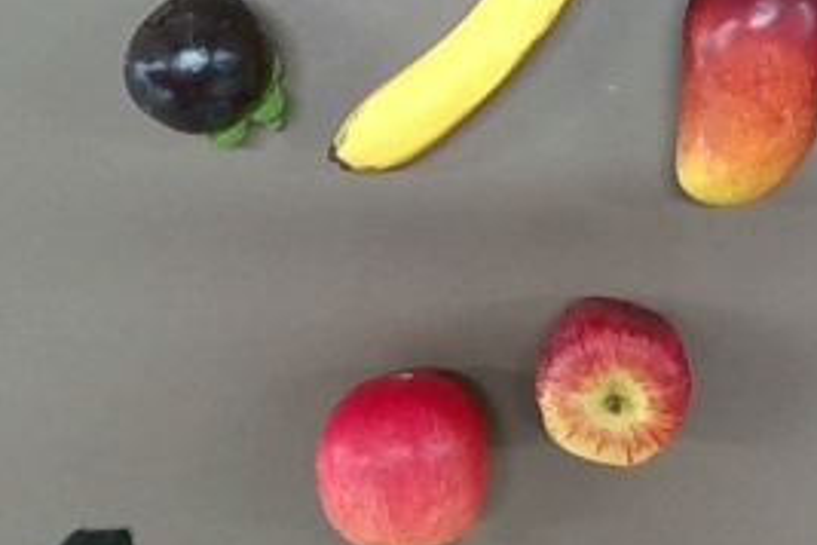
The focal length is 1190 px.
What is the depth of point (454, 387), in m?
0.54
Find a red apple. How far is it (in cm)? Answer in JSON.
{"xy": [610, 381], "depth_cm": 49.5}
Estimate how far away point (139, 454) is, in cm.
56.7
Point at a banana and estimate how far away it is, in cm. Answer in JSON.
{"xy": [454, 75], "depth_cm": 50.9}
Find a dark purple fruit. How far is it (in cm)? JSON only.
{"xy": [203, 65], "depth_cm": 48.9}
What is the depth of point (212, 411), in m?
0.56
